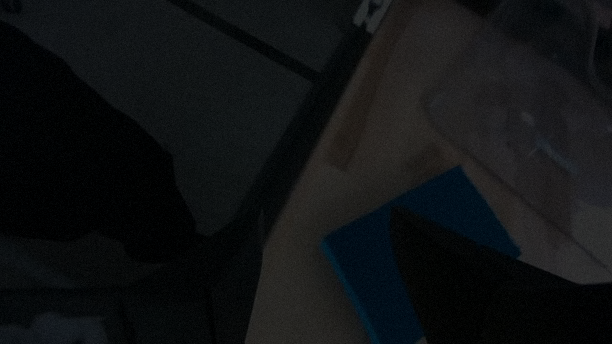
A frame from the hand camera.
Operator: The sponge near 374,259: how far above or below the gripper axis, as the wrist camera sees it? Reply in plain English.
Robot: The sponge near 374,259 is 1.6 in down.
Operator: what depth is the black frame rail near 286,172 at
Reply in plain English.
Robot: The black frame rail near 286,172 sits about 6.9 in away.
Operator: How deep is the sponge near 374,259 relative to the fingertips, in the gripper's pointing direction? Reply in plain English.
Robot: About 1.4 in, forward only.
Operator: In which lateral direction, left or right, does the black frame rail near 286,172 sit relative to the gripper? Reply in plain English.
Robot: Left.
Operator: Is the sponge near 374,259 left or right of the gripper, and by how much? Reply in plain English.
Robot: Something like 1.0 in to the right.
